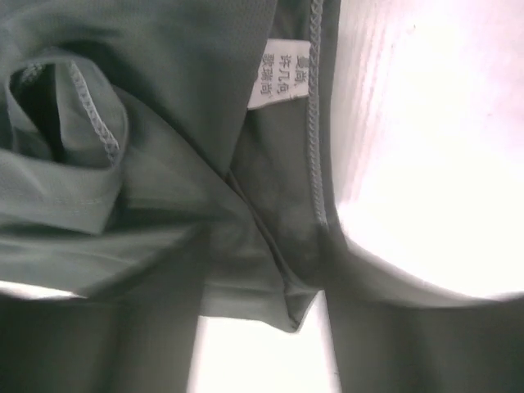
The white label is roughly 2.0 centimetres across.
The z-distance from the camera to the white label is 12.6 centimetres.
